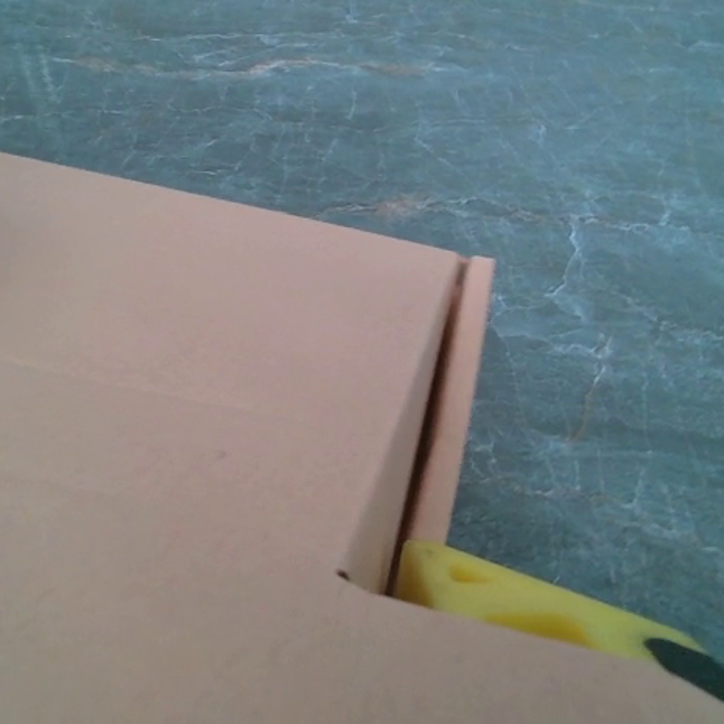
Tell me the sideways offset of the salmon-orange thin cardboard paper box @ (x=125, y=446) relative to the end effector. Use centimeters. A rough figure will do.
3 cm to the left

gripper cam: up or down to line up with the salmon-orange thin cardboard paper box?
Up

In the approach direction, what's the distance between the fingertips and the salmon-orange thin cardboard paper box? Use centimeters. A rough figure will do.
Approx. 2 cm

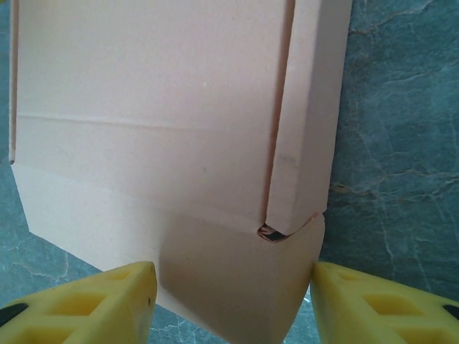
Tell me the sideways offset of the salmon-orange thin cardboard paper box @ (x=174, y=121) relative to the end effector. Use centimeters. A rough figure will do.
2 cm to the left

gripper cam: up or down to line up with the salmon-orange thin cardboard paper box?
Up

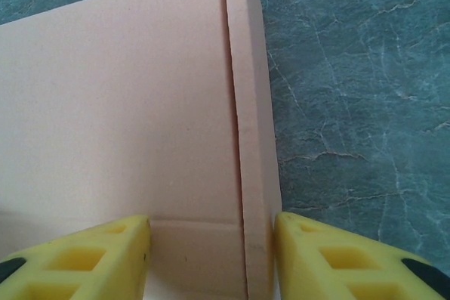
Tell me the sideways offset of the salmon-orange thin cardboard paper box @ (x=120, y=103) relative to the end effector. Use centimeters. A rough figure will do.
3 cm to the left

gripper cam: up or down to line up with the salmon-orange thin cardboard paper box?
Up

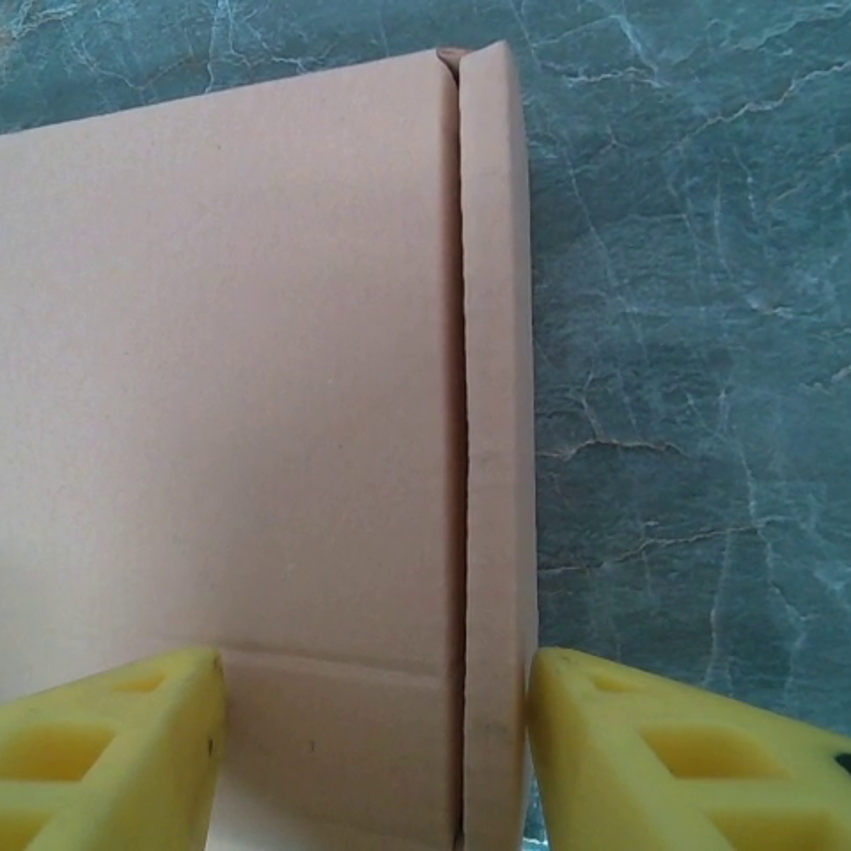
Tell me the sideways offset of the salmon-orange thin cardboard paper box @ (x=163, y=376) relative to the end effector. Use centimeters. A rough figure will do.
3 cm to the left

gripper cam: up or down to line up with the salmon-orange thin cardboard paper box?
Up

